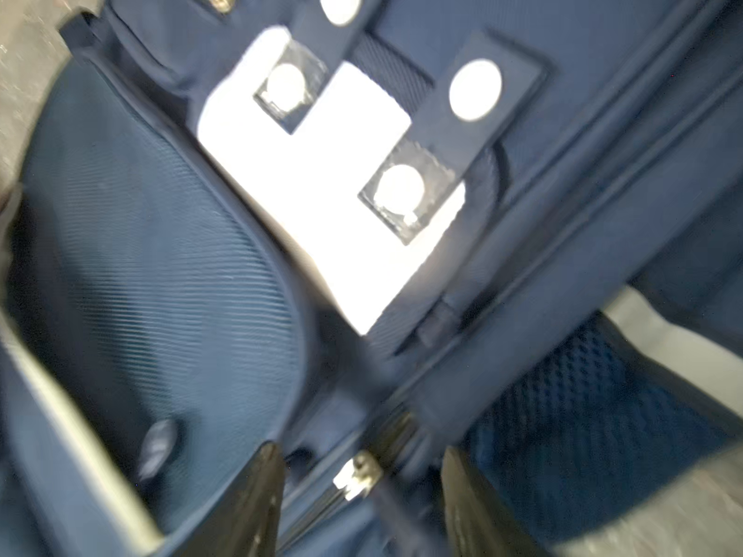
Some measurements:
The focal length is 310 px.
1. What forward distance along the gripper's pointing direction separates the fingertips from the bag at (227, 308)?
Looks like 42 mm.
2. For the hand to aim right at the bag, up or down according to its camera?
Should be up.
3. How far is the zip slider at (360, 474) from the end effector fingertips?
The gap is 11 mm.
4. How far should you strafe to line up with the bag?
51 mm to the left, approximately.
